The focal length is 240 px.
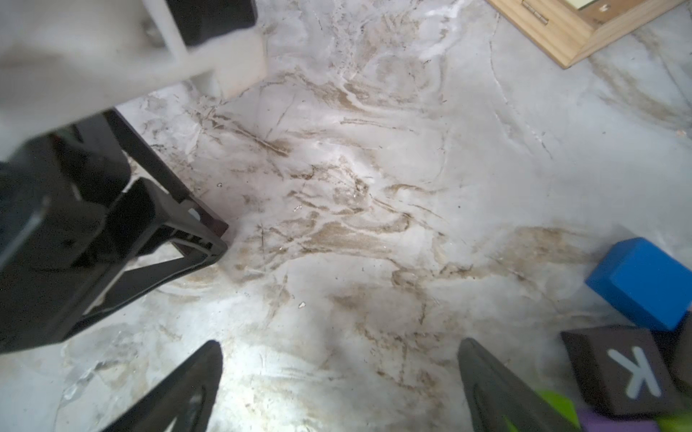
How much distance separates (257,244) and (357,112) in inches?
4.63

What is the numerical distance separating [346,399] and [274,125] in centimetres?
18.0

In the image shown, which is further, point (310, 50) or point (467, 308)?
point (310, 50)

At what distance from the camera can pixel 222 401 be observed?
0.454 ft

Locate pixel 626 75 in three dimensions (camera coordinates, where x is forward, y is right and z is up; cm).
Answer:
(16.6, 19.6, 8.9)

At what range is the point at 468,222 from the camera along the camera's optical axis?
0.496 ft

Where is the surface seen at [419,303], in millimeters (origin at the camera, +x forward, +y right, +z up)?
(141, 46, -48)

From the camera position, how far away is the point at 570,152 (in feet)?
0.51

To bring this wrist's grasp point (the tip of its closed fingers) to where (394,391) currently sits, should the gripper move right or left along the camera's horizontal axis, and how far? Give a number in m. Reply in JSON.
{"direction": "right", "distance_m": 0.028}

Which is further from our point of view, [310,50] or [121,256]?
[310,50]

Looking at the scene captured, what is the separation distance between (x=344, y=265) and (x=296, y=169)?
0.243ft

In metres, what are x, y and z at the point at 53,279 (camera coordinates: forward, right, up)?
(0.082, -0.097, -0.020)

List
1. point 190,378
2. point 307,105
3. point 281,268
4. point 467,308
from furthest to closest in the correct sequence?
point 307,105
point 281,268
point 467,308
point 190,378

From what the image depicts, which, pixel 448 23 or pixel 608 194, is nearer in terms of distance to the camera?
pixel 608 194

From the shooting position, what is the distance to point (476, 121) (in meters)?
0.17

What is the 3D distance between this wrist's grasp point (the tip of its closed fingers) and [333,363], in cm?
5.0

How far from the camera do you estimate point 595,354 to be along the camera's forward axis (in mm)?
112

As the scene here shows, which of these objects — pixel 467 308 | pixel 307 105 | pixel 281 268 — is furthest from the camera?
pixel 307 105

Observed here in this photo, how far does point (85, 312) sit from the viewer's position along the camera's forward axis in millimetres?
87

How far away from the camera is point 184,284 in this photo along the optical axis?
163mm

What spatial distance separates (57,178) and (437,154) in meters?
0.18

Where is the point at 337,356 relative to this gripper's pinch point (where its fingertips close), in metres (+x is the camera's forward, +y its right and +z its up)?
(0.043, -0.002, -0.024)

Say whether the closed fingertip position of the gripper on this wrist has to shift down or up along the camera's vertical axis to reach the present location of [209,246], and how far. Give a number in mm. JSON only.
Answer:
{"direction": "up", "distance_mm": 34}

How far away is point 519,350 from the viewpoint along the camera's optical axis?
0.419 feet

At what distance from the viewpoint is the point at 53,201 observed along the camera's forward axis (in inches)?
2.53

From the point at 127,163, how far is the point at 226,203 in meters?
0.09

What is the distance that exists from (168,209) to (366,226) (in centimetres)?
10.6
